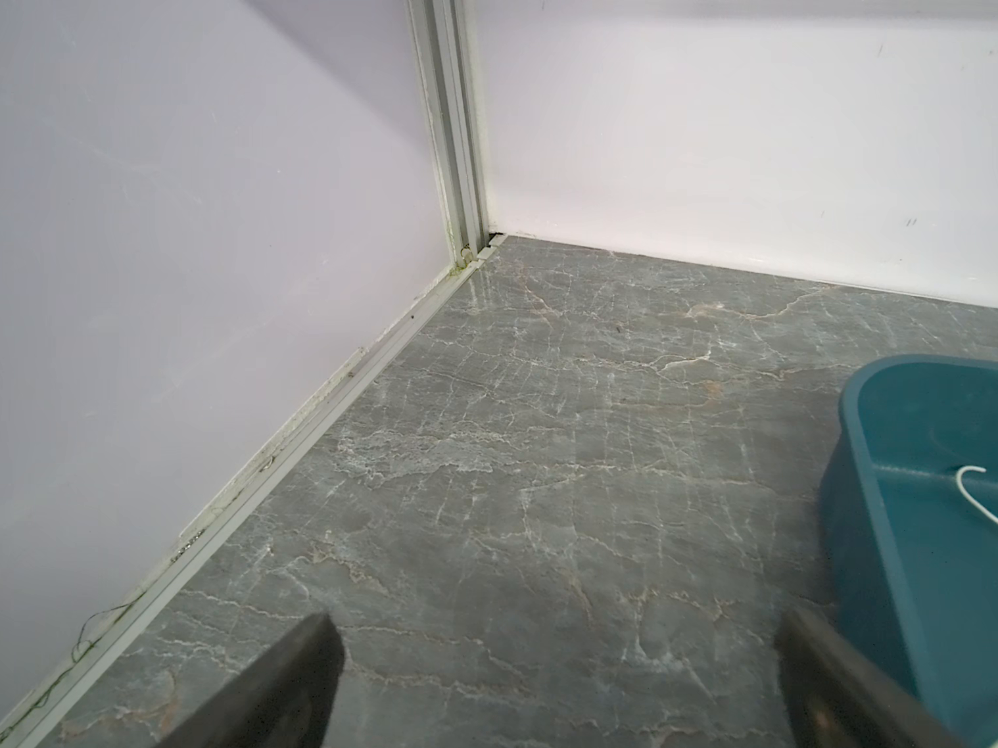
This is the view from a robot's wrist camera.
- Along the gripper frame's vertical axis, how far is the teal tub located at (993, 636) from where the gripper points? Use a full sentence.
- For the arm to point straight at the teal tub located at (993, 636), its up/down shift in gripper coordinates is 7 cm down.
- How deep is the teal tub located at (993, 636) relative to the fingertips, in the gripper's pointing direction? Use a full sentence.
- The gripper's remaining advance to be level with the teal tub is 5 cm.
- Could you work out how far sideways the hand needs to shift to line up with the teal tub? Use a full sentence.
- The side offset from the fingertips to the teal tub works out to 18 cm to the right.
